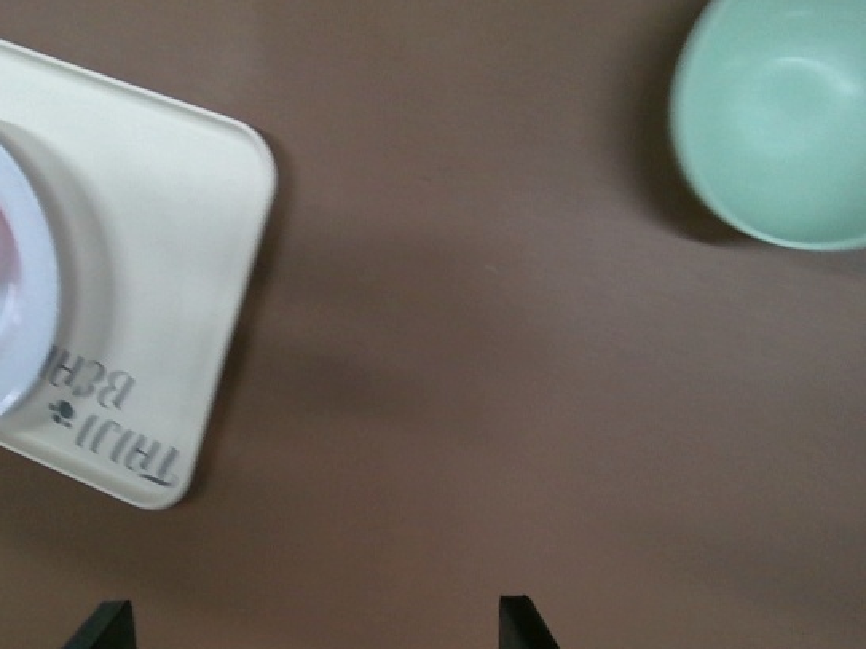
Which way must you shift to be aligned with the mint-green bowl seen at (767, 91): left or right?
Right, as far as I can tell.

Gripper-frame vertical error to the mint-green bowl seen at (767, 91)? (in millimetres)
It's 187 mm up.

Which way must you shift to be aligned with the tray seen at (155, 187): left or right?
Left, as far as I can tell.

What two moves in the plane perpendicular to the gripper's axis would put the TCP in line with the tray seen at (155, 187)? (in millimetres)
The gripper should go 117 mm left and 157 mm up.

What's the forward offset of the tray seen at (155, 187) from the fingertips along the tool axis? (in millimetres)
251 mm ahead.

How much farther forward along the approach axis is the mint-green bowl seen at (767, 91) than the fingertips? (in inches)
The mint-green bowl seen at (767, 91): 6.4 in.

